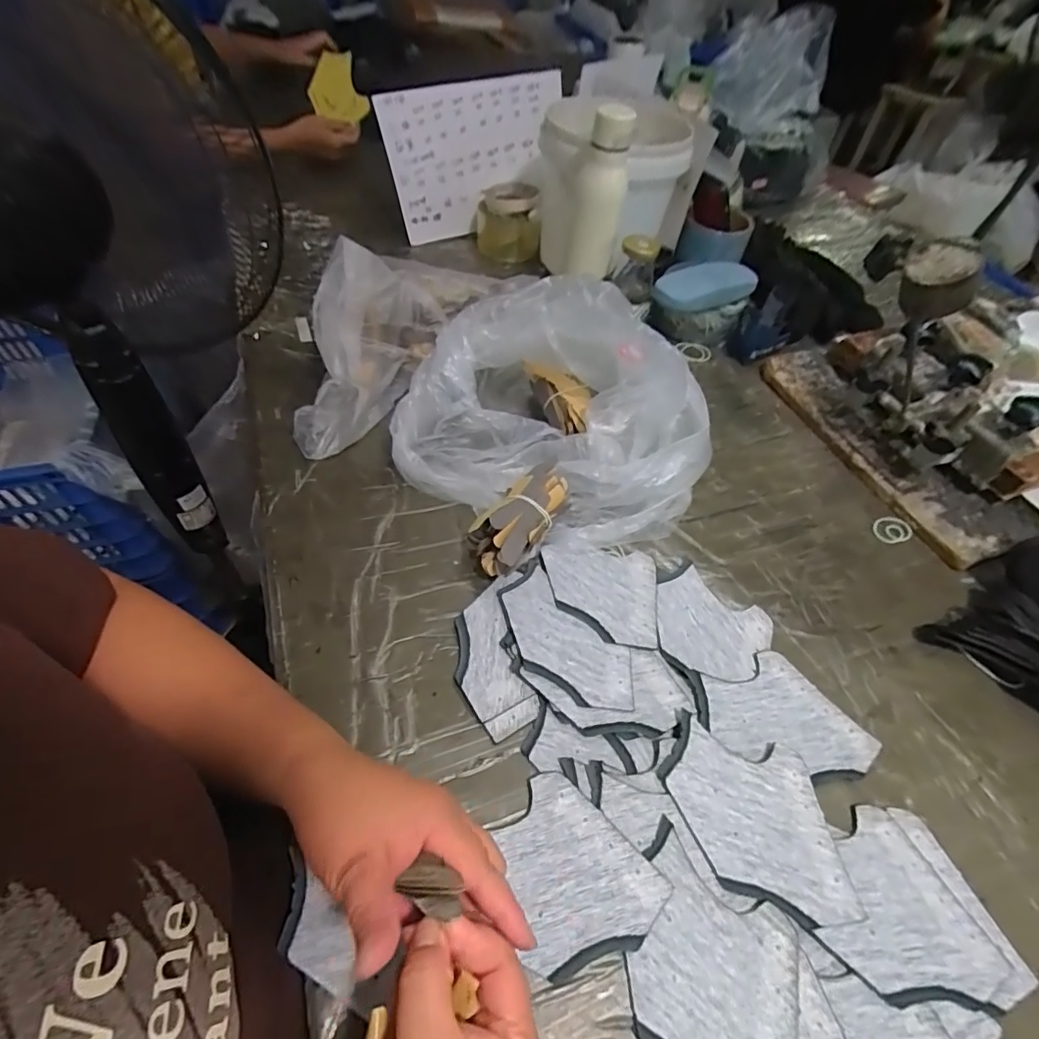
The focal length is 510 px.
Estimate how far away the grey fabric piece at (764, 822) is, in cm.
36.1
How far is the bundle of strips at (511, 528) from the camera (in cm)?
48.8
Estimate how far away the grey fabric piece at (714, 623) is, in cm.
46.2
